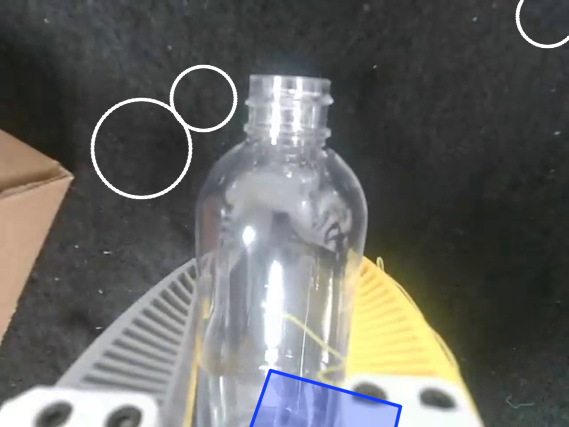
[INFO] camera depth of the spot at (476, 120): 0.112 meters.
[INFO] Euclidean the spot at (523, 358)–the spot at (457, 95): 0.086 meters.
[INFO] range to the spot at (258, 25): 0.110 meters.
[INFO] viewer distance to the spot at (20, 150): 0.119 meters.
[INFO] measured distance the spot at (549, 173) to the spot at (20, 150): 0.152 meters.
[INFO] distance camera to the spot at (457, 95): 0.111 meters.
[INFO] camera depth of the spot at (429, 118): 0.113 meters.
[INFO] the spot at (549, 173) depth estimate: 0.114 meters.
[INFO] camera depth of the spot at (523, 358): 0.129 meters.
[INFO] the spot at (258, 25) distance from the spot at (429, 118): 0.054 meters.
